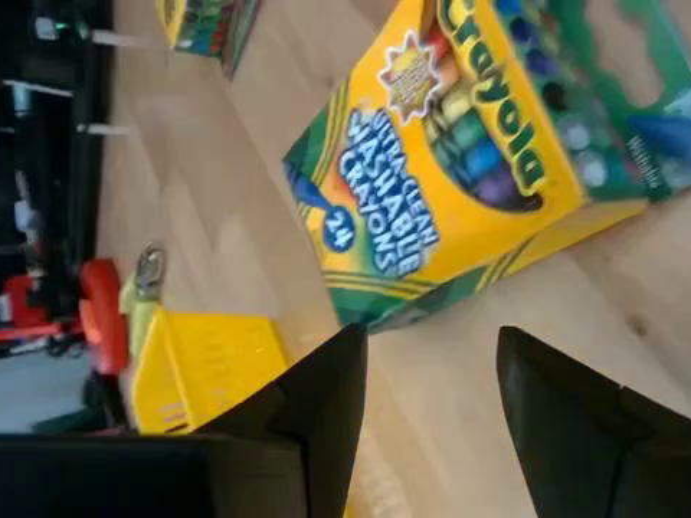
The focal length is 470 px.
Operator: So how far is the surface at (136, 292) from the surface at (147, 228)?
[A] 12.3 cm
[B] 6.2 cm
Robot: B
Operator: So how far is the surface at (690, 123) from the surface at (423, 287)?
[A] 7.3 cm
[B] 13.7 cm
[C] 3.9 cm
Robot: A
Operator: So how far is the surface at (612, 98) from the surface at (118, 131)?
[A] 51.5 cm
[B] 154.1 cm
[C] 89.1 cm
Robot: A
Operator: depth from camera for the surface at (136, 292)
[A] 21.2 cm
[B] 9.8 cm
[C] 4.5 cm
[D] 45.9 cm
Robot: D
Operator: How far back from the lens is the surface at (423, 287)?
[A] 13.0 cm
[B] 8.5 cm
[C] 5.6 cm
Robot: A
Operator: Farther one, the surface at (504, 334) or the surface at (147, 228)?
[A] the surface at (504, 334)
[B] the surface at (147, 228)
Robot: B
